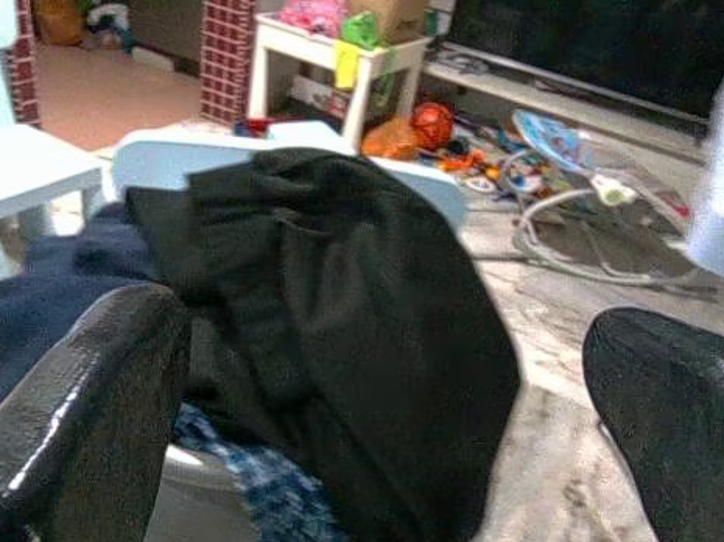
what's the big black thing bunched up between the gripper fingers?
It's a piece of black cloth, likely a garment.
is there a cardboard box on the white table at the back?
Yes, there's a brown cardboard box on it.
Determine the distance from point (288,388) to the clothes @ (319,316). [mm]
47 mm.
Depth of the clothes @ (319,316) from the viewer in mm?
389 mm.
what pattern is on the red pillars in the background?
brick pattern with pale lines
